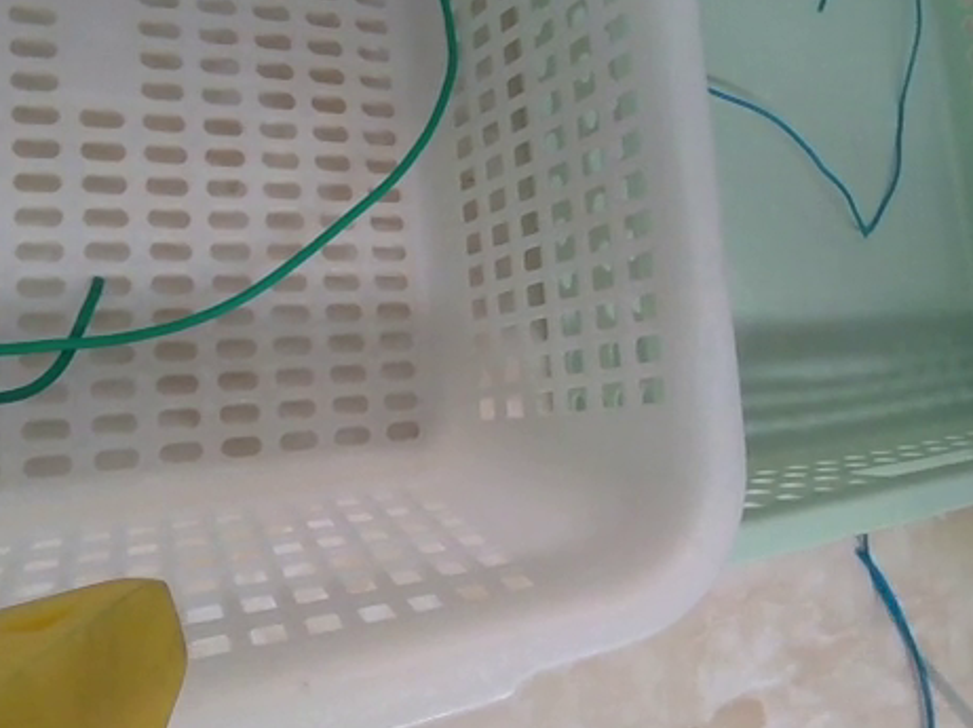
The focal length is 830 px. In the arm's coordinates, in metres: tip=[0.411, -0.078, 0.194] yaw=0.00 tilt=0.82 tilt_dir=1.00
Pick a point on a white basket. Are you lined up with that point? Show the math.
White basket: pixel (444, 471)
Going straight down, the gripper lands at: (356, 563)
Gap right in the image ~ 0.042 m
Gap up in the image ~ 0.023 m
Image right, in the arm's axes = (cos(yaw), sin(yaw)) = (cos(0.00), sin(0.00)) = (1.000, 0.000)
Image up, in the arm's axes = (-sin(yaw), cos(yaw)) = (0.000, 1.000)
Move = gap right * image right + gap up * image up = 0.042 * (1.000, 0.000) + 0.023 * (0.000, 1.000) = (0.042, 0.023) m
New position = tip + move = (0.411, -0.078) + (0.042, 0.023) = (0.453, -0.055) m
Length of the move = sqrt(0.042**2 + 0.023**2) = 0.048 m
Lined up (within 0.02 m)? 0.048 >= 0.02, so no
